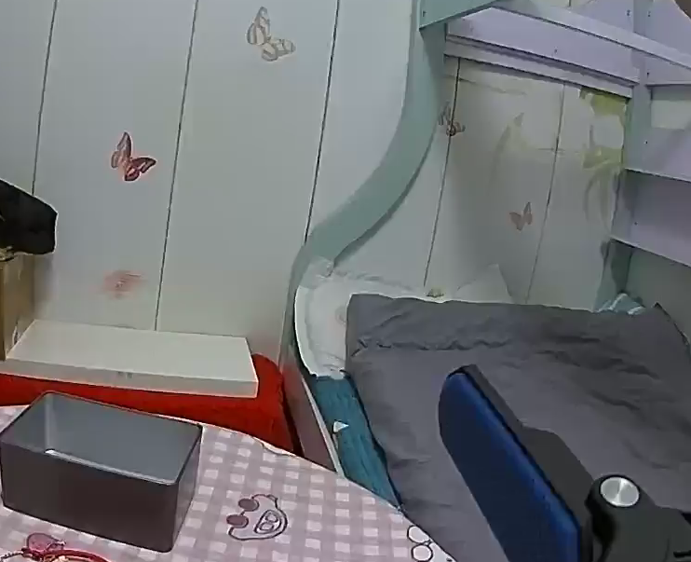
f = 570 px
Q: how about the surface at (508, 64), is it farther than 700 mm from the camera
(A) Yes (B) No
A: (A) Yes
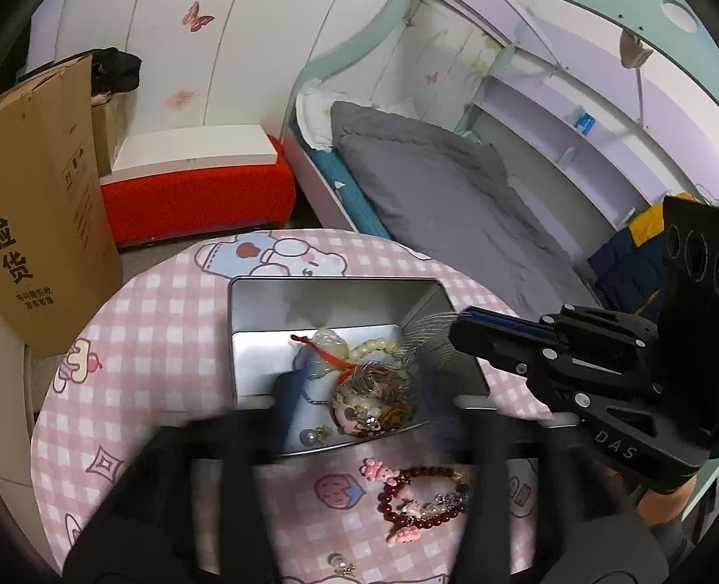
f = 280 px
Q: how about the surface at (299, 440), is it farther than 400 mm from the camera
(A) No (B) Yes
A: (A) No
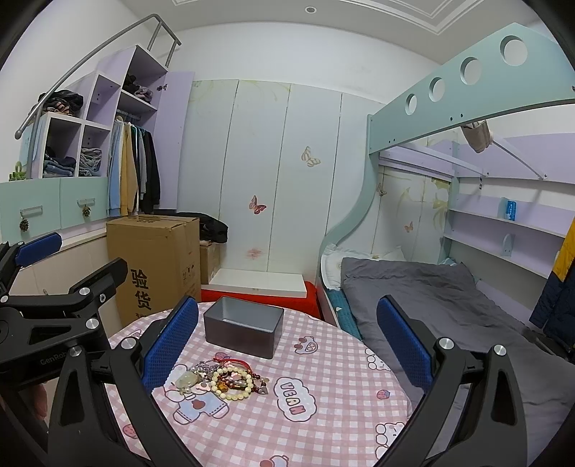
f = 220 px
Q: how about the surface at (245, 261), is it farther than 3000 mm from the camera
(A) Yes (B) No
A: (B) No
